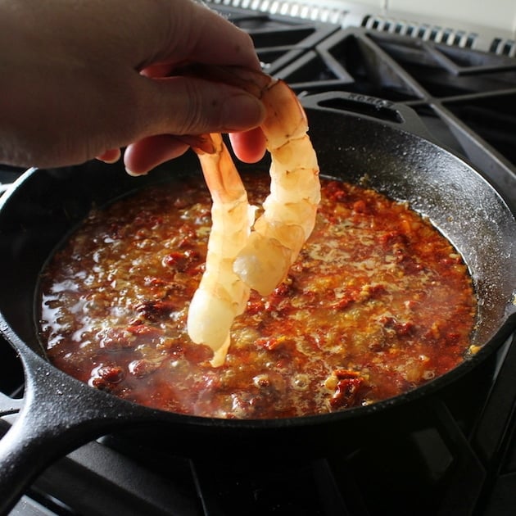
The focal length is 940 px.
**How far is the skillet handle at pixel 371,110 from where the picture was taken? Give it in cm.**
63.1 cm

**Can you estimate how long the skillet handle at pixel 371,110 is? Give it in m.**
0.090 m

